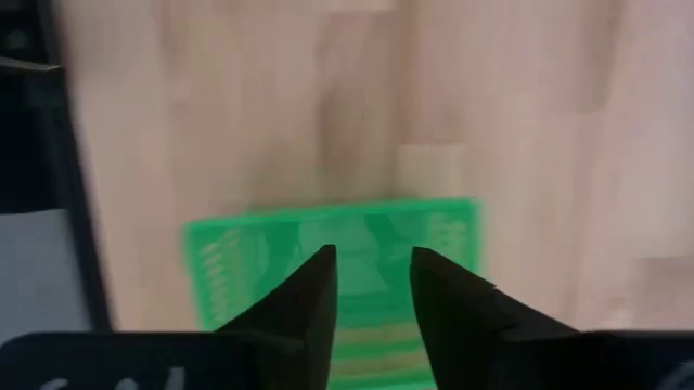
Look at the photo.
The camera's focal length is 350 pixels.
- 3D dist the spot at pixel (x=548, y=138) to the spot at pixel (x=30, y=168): 0.333 m
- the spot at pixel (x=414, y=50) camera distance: 0.212 m
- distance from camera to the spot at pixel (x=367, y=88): 0.217 m
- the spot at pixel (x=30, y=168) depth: 0.224 m
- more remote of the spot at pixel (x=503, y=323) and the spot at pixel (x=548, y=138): The spot at pixel (x=548, y=138)
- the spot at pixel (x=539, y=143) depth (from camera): 0.228 m
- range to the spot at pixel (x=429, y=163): 0.230 m
